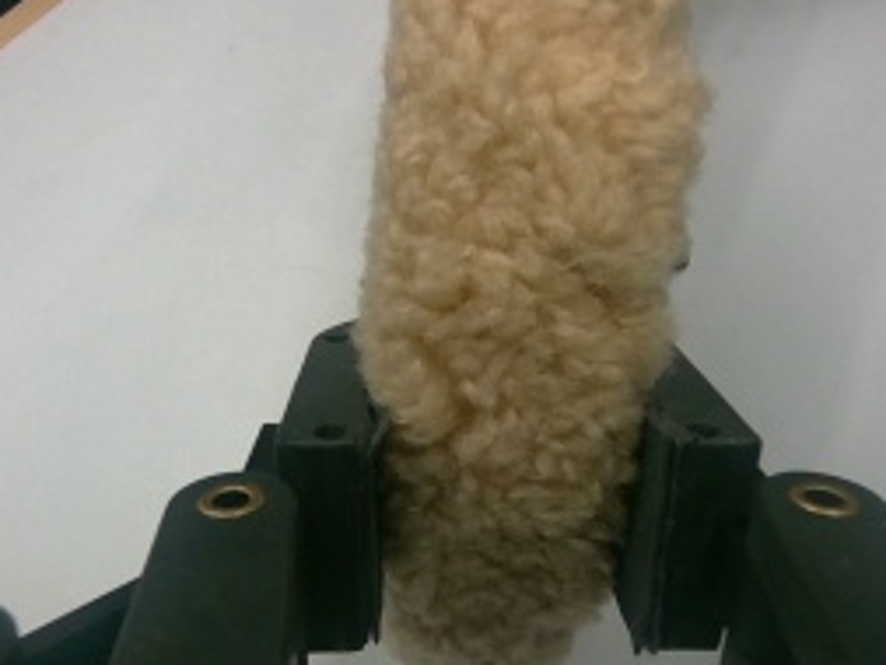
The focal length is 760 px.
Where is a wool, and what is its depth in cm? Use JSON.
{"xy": [537, 145], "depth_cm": 8.2}
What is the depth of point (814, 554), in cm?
7.1
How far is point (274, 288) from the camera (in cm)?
24.3
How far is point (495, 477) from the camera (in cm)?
9.1
